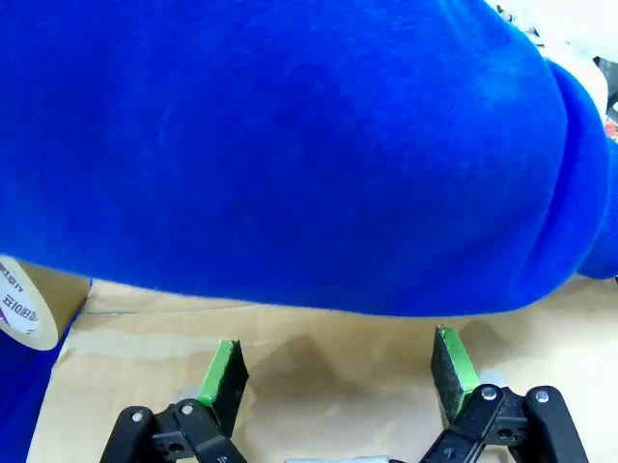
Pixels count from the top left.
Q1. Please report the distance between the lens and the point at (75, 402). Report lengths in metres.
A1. About 0.157 m.

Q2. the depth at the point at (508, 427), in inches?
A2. The depth is 3.0 in.

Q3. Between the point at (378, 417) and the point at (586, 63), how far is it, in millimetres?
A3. ~625 mm

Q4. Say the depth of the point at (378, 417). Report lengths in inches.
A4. It's about 5.4 in away.

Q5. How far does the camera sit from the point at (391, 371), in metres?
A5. The point at (391, 371) sits about 0.154 m away.

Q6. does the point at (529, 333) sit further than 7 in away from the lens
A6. No

